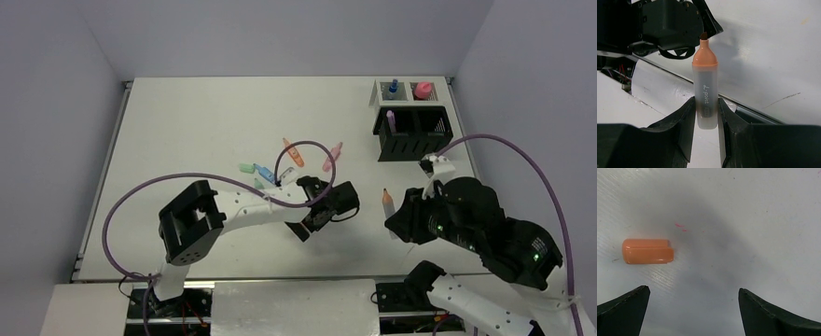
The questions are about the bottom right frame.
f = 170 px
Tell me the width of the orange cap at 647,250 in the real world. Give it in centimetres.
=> About 2.4 centimetres.
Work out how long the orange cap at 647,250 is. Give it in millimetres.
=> About 46 millimetres.
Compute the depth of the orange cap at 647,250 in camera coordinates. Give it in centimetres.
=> About 15.2 centimetres.
